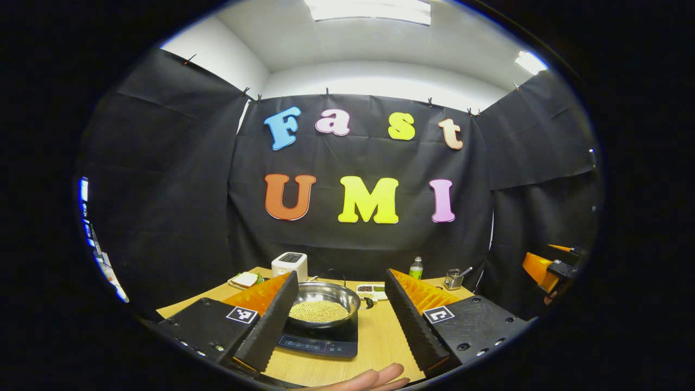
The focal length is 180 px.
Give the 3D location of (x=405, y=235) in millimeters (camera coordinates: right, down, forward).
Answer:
(338, 239, 923)

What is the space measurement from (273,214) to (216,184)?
407mm

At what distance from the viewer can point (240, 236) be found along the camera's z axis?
0.899 meters

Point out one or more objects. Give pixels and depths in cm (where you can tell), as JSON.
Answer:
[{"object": "toaster", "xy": [289, 265], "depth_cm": 62.0}, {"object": "induction cooktop", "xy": [320, 341]}]

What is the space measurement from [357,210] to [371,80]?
1.218 m

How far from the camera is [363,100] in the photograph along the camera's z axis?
1056 mm

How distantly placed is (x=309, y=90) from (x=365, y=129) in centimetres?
63.4

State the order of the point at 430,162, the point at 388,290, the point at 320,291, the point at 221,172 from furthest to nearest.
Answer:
the point at 430,162 > the point at 221,172 > the point at 320,291 > the point at 388,290

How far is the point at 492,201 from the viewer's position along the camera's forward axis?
2.881 feet

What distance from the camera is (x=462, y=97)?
1119 millimetres

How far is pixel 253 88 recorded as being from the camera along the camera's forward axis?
1044 millimetres

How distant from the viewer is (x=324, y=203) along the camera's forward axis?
3.184 ft

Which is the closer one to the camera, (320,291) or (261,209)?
(320,291)

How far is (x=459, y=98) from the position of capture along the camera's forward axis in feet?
3.654

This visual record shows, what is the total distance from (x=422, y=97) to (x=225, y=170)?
157.5 cm

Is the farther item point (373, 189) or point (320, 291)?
point (373, 189)

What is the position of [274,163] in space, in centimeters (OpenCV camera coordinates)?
(-44.3, -24.8, 99.6)

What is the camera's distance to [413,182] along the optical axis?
3.200ft
